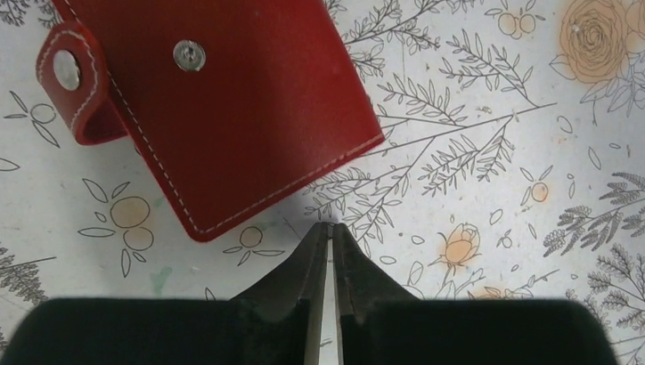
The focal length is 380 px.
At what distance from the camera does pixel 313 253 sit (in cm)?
11.3

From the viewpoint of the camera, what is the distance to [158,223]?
13.9 centimetres

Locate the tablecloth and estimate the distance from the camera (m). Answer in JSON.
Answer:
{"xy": [535, 143], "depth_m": 0.171}

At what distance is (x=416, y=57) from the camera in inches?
6.08

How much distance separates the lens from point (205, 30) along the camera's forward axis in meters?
0.107

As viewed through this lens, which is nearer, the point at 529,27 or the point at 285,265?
the point at 285,265

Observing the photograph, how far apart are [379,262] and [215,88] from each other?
0.311 ft

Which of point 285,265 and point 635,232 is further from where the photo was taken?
point 635,232

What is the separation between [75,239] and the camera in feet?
0.437

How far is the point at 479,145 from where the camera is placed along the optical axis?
16.5 centimetres

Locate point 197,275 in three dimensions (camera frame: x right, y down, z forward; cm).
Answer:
(-4.6, 3.5, 14.3)

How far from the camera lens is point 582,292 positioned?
18.5cm

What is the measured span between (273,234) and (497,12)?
133 millimetres

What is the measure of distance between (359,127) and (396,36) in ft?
0.172

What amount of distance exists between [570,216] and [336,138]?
5.22 inches

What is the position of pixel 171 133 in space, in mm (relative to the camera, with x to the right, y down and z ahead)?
(-42, -13, 107)

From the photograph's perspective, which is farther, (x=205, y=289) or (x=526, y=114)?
(x=526, y=114)

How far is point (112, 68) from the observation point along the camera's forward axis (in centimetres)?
10.1
